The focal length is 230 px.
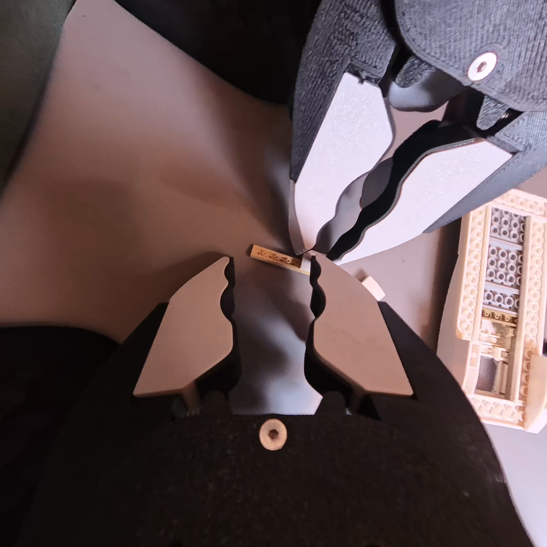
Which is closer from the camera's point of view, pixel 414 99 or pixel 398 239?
pixel 414 99

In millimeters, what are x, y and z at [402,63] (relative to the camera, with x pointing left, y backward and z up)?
(-40, -71, 65)

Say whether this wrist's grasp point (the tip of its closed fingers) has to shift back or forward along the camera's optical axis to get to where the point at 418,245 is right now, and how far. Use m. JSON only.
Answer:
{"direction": "forward", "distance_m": 0.022}

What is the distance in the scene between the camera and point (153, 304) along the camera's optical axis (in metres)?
0.139

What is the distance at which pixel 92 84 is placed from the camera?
14.6cm

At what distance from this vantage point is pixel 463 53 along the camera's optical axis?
0.062 metres

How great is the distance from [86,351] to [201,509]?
0.384 ft

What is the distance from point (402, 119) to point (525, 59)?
0.430 ft

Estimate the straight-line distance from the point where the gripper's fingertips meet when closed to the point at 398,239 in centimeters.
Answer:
7.0

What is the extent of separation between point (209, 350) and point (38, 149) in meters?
0.170

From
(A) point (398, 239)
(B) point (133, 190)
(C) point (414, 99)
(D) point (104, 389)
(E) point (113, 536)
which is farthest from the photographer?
(B) point (133, 190)

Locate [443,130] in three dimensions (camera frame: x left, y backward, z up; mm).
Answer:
(-65, -88, 55)

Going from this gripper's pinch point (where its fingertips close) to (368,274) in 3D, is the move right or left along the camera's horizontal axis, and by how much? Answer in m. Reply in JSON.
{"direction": "right", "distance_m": 0.066}

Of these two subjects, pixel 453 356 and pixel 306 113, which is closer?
pixel 306 113

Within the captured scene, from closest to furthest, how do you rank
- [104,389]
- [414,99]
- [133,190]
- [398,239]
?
[104,389] → [414,99] → [398,239] → [133,190]

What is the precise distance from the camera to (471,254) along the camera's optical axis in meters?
0.154

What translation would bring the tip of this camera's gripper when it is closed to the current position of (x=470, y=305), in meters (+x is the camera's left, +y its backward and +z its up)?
(-0.131, -0.008, -0.030)

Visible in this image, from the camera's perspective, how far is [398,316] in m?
0.085

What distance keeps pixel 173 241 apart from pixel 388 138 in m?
0.124

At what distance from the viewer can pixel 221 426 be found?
0.166 ft

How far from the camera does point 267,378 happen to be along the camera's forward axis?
143 millimetres

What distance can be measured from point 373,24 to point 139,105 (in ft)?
0.489

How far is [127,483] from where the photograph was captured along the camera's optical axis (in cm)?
4.3

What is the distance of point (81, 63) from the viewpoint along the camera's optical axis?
0.147m

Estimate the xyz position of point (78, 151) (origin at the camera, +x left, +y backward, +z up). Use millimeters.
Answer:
(120, -141, 75)

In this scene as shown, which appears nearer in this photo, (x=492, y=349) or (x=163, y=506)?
(x=163, y=506)

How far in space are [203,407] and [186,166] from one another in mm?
144
